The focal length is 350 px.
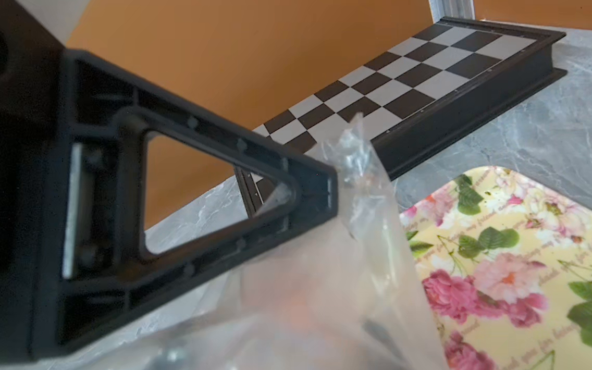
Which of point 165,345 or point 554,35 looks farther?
point 554,35

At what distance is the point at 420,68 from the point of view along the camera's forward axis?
36.3 cm

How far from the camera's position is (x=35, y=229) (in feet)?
0.238

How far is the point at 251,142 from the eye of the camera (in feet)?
0.320

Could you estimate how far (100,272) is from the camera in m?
0.080

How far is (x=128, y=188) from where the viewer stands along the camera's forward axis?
8.7 centimetres

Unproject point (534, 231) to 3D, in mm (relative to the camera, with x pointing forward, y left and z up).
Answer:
(231, -150, -25)

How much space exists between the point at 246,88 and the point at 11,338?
0.432 metres

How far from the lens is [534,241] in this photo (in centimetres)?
22.7

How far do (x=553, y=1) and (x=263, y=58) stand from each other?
0.353 meters

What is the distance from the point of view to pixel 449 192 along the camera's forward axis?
0.265m

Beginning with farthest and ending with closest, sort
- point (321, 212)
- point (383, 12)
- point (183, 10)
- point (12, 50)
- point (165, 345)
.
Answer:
1. point (383, 12)
2. point (183, 10)
3. point (321, 212)
4. point (165, 345)
5. point (12, 50)

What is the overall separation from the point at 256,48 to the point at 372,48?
7.18 inches

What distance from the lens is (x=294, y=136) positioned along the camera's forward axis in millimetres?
371

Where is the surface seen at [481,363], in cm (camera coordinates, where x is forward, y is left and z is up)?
(19.2, -9.4, -8.3)

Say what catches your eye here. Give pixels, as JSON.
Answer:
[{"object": "bag", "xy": [332, 315]}]

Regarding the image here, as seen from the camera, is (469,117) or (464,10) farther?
(464,10)

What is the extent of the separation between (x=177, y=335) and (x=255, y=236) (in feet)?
0.098
